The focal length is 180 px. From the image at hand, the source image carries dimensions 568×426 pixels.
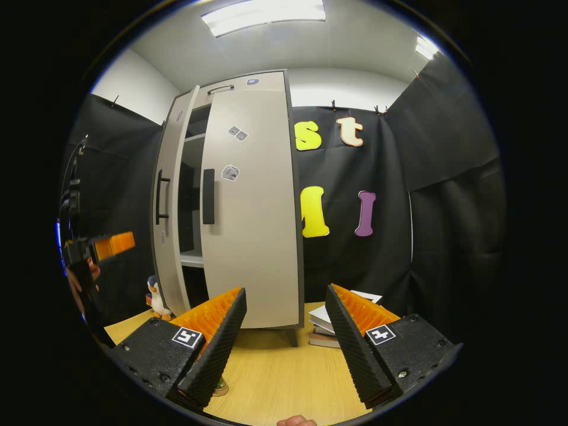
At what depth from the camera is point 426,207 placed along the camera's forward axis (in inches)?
29.30

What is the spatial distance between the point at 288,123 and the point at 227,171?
0.667 feet

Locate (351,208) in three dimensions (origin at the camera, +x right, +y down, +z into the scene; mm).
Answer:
(354, -31, 900)

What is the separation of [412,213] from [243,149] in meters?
1.01

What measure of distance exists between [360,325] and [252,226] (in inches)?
12.01

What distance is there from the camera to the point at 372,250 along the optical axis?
0.89 m

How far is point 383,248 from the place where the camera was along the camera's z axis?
2.905ft

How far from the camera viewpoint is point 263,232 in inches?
14.19

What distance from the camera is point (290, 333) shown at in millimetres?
459

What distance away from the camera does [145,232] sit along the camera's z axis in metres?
0.77

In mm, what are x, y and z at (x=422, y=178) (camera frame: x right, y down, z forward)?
(792, -245, 752)

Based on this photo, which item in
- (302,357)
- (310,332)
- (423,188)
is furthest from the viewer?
(423,188)

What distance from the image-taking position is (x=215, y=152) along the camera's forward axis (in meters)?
0.36

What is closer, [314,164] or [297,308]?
[297,308]

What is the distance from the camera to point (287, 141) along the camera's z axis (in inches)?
15.16

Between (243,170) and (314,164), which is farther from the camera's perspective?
(314,164)

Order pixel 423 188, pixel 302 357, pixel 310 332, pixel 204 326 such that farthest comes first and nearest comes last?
1. pixel 423 188
2. pixel 310 332
3. pixel 302 357
4. pixel 204 326

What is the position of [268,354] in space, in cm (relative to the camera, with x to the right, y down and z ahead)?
(-4.2, 45.6, 34.5)

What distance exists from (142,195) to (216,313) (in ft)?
3.38

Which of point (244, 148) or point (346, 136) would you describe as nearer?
point (244, 148)

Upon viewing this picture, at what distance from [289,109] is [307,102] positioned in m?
0.79

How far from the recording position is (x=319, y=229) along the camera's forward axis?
2.931ft

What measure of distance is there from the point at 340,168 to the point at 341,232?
0.38 metres
